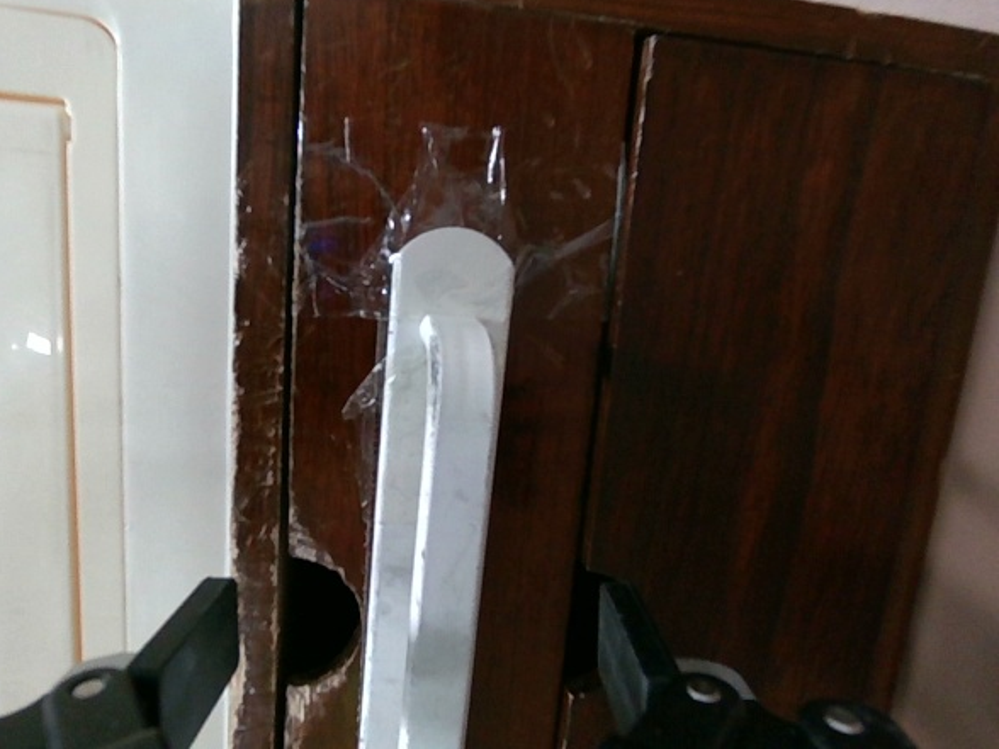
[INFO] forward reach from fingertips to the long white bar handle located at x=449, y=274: 0.3 inches
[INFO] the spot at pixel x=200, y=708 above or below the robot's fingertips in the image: Below
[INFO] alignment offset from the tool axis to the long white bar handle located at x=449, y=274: Right by 0.4 inches and up by 2.8 inches
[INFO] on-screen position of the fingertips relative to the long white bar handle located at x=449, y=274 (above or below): Below
